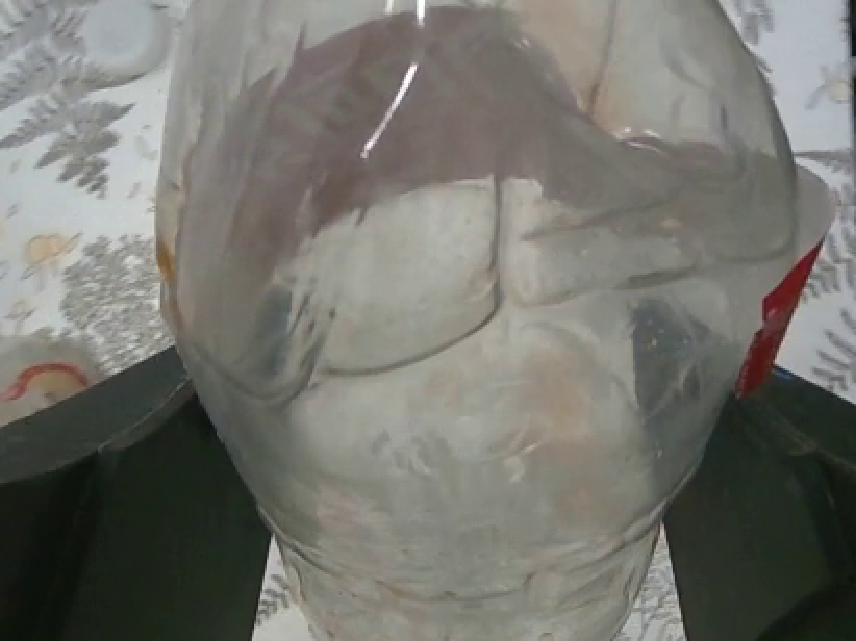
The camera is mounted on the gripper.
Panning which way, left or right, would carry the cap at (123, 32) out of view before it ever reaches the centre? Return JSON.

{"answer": "right"}

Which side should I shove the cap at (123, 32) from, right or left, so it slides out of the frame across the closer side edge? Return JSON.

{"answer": "right"}

